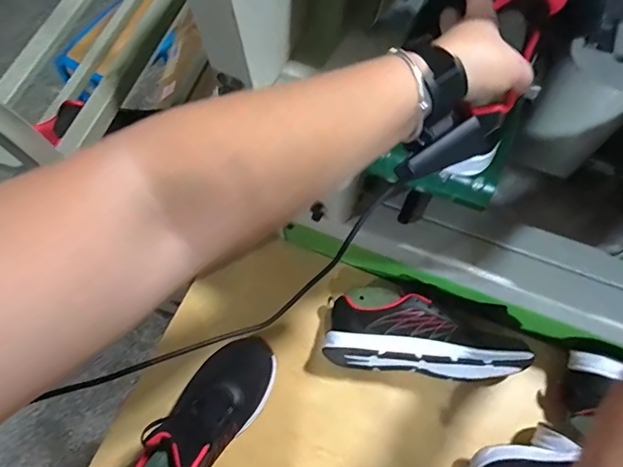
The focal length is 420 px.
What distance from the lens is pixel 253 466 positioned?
21.98 inches

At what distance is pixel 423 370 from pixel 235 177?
0.438 metres

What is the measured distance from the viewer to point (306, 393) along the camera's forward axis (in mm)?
584

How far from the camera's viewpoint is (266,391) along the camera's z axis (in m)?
0.562

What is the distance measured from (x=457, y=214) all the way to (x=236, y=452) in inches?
16.97

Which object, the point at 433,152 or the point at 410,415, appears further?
the point at 410,415

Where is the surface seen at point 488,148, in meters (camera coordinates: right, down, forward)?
(0.171, -0.082, 0.400)

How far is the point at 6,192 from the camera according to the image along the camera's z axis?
0.652 feet

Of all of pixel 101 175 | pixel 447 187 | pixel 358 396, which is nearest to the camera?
pixel 101 175

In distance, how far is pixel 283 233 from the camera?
66.5 centimetres

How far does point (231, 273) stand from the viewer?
2.147 ft

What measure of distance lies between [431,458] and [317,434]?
0.153 metres

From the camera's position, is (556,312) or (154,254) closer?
(154,254)

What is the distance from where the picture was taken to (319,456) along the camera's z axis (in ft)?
1.828

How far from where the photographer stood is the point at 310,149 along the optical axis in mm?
247

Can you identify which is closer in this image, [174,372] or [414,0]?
[414,0]

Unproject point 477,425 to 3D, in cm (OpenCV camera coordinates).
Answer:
(22.5, 26.0, 55.9)

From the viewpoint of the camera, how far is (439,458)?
21.26 inches

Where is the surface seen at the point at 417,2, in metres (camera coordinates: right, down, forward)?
(0.119, -0.260, 0.471)

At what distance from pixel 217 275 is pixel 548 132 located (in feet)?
1.600

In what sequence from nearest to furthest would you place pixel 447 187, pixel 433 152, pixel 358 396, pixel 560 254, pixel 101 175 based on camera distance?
1. pixel 101 175
2. pixel 433 152
3. pixel 447 187
4. pixel 560 254
5. pixel 358 396

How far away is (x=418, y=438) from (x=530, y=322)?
21.8 centimetres

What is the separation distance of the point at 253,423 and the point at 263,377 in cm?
6.9
